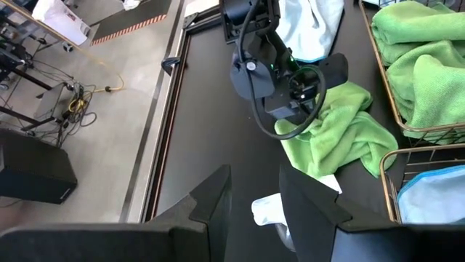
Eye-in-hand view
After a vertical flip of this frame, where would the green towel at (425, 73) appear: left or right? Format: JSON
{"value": "right"}
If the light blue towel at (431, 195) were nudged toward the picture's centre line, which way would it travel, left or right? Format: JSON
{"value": "left"}
